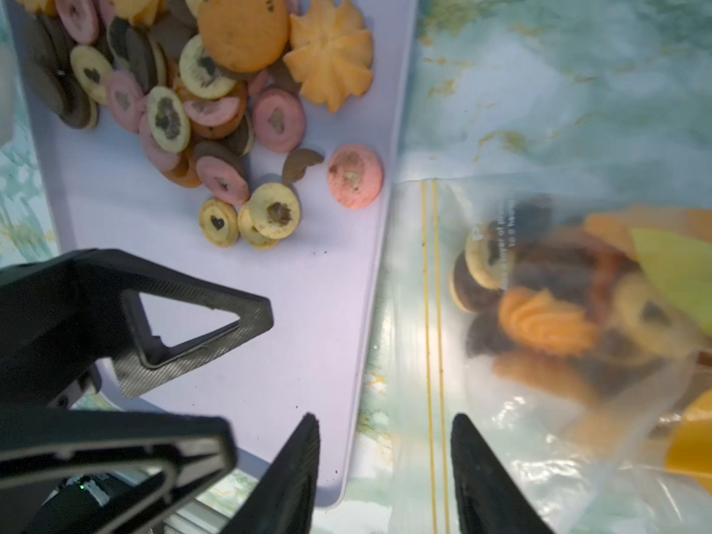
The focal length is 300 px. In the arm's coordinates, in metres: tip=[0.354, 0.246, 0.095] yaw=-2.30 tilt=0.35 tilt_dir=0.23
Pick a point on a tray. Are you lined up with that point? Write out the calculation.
Tray: pixel (293, 373)
Going straight down, the gripper lands at: (421, 316)
Offset right in the picture ≈ -0.090 m
Offset up in the picture ≈ -0.055 m
Picture right, in the arm's axes = (cos(yaw), sin(yaw)) = (cos(-2.30), sin(-2.30)) = (-0.666, -0.746)
Picture up, in the arm's axes = (-sin(yaw), cos(yaw)) = (0.746, -0.666)
Move = offset right × picture right + offset up × picture up = -0.090 × (-0.666, -0.746) + (-0.055) × (0.746, -0.666) = (0.019, 0.104) m
New position = tip + move = (0.354, 0.246) + (0.019, 0.104) = (0.373, 0.350) m
Length of the move = √(0.019² + 0.104²) = 0.106 m
Lined up (within 0.02 m)? 0.106 ≥ 0.02, so no
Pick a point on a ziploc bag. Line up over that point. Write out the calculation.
Ziploc bag: pixel (552, 329)
Going straight down, the gripper lands at: (421, 316)
Offset right in the picture ≈ 0.061 m
Offset up in the picture ≈ 0.013 m (as if seen from straight overhead; perspective puts the point's pixel below the landing spot)
Picture right, in the arm's axes = (cos(yaw), sin(yaw)) = (cos(-2.30), sin(-2.30)) = (-0.666, -0.746)
Picture up, in the arm's axes = (-sin(yaw), cos(yaw)) = (0.746, -0.666)
Move = offset right × picture right + offset up × picture up = 0.061 × (-0.666, -0.746) + 0.013 × (0.746, -0.666) = (-0.031, -0.054) m
New position = tip + move = (0.354, 0.246) + (-0.031, -0.054) = (0.323, 0.192) m
Length of the move = √((-0.031)² + (-0.054)²) = 0.062 m
Lined up before moving (within 0.02 m)? 0.062 ≥ 0.02, so no
